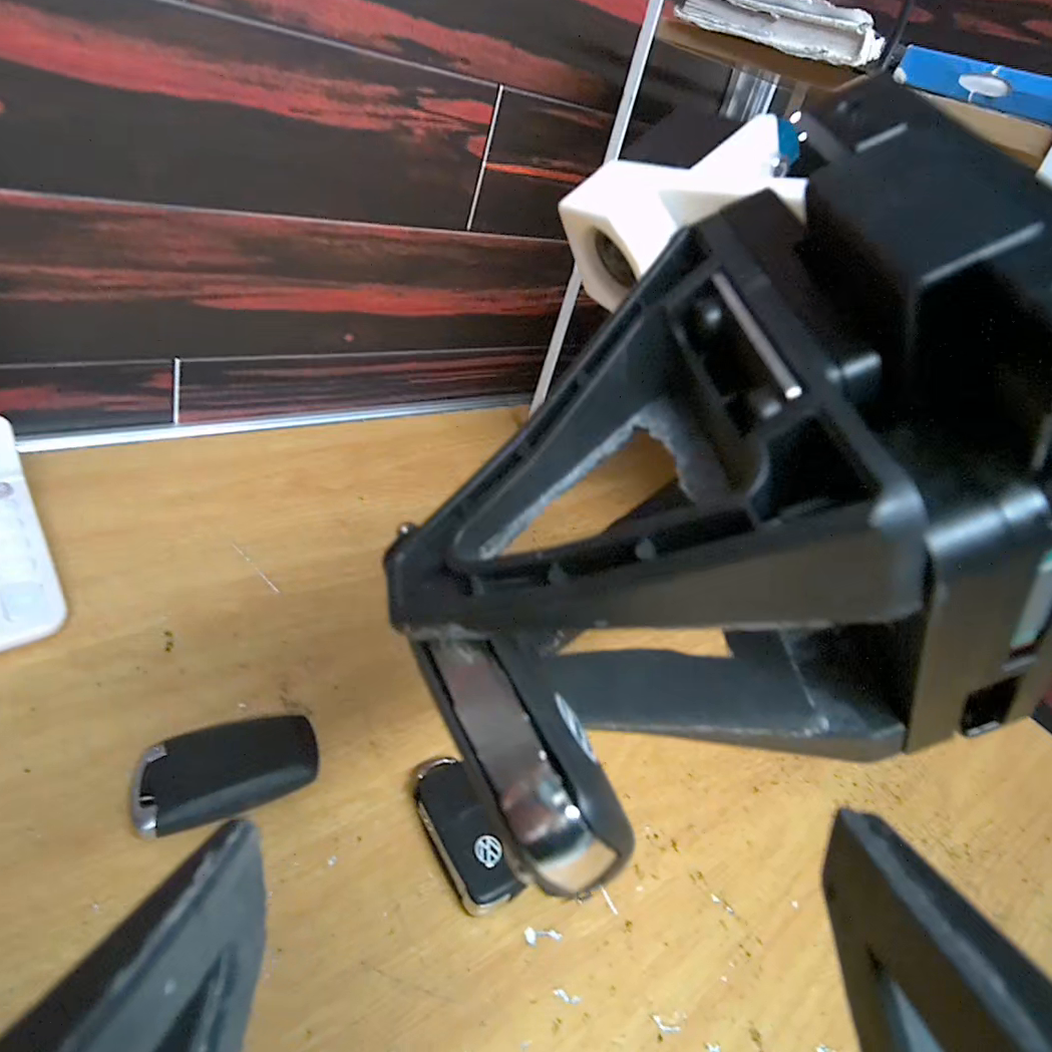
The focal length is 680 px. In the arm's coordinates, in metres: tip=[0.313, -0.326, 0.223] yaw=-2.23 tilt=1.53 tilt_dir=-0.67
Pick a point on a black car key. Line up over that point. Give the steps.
Black car key: pixel (524, 762)
Going straight down, the gripper lands at: (533, 855)
Error right in the picture ≈ -0.003 m
Error up in the picture ≈ 0.010 m
Picture right, in the arm's axes = (cos(yaw), sin(yaw)) = (cos(-2.23), sin(-2.23)) = (-0.612, -0.790)
Picture up, in the arm's axes = (-sin(yaw), cos(yaw)) = (0.790, -0.612)
Move = error right × picture right + error up × picture up = -0.003 × (-0.612, -0.790) + 0.010 × (0.790, -0.612) = (0.010, -0.004) m
Target = tip + move = (0.313, -0.326) + (0.010, -0.004) = (0.323, -0.330) m
Length of the move = √(0.010² + (-0.004)²) = 0.011 m
Lined up before the move (within 0.02 m)? 0.011 < 0.02, so yes
